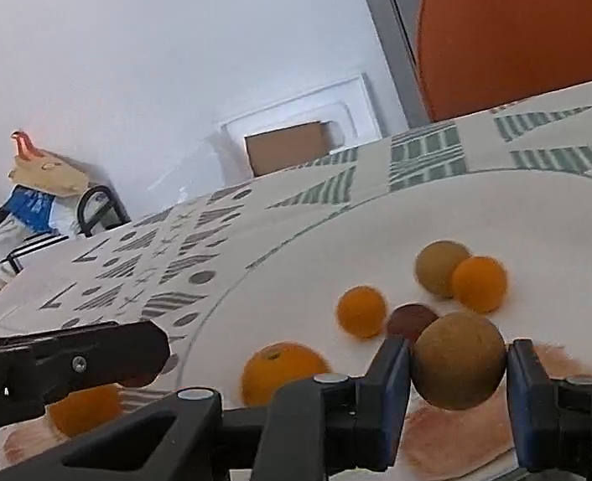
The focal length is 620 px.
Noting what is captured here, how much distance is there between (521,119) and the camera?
443mm

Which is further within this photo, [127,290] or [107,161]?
[107,161]

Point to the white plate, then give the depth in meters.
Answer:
(572, 228), 0.251 meters

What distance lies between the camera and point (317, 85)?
1.719m

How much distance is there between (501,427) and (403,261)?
12.6 centimetres

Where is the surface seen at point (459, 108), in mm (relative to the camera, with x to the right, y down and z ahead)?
(175, -144, 653)

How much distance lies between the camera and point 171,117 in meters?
1.860

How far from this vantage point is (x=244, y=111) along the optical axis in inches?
71.01

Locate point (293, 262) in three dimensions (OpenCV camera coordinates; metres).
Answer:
(-0.001, 0.011, 0.318)

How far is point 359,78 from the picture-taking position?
167.0cm

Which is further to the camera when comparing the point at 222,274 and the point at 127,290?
the point at 127,290

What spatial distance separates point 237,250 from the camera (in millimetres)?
440

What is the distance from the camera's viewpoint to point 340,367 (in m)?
0.272

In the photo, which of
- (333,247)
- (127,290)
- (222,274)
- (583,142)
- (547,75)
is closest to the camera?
(333,247)

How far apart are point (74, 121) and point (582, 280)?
1.941 meters

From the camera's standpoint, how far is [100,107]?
1.894m

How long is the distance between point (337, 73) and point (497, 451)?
1597 millimetres

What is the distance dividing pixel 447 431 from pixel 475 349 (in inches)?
3.24
